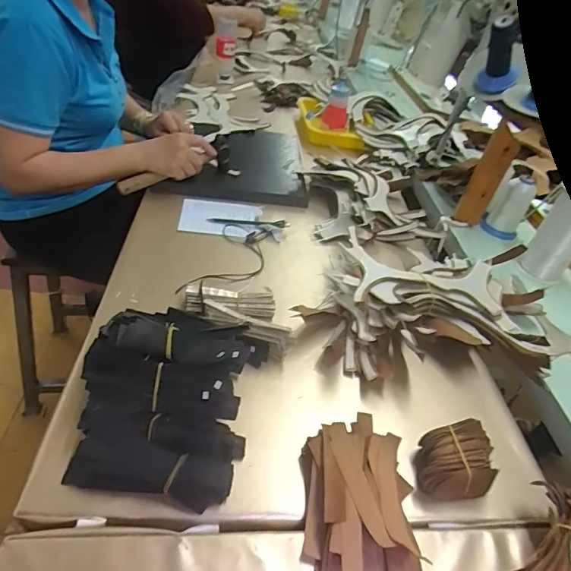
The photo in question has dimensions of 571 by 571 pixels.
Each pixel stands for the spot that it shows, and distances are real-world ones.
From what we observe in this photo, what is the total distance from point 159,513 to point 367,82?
1.498 m

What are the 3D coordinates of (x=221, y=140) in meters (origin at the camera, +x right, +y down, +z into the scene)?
(-0.120, -0.270, 0.810)

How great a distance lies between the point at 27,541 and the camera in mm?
354

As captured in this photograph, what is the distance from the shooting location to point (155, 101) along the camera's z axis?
1.448m

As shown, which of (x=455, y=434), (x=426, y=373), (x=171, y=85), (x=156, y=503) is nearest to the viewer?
(x=156, y=503)

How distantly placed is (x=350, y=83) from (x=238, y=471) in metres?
1.376

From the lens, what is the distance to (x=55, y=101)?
69.9 cm

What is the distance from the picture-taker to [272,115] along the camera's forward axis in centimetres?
114.6

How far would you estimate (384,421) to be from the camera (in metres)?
0.503

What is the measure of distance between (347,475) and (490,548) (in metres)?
0.150

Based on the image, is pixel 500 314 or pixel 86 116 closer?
pixel 500 314

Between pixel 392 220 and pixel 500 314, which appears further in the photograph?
pixel 392 220

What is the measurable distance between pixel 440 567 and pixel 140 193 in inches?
27.59

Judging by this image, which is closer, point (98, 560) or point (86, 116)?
point (98, 560)

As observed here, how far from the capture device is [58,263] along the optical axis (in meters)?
0.885

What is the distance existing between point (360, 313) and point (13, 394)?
1.061 meters

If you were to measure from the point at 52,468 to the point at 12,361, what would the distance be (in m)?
1.013

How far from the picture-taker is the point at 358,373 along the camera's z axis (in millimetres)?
548

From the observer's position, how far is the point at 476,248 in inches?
31.30

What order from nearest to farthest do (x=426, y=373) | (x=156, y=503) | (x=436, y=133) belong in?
(x=156, y=503) < (x=426, y=373) < (x=436, y=133)

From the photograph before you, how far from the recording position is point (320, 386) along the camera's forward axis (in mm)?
529

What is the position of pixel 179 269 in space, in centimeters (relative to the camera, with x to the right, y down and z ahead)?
(-15.5, -2.3, 63.8)

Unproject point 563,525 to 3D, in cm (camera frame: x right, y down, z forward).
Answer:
(23.9, 20.7, 37.4)
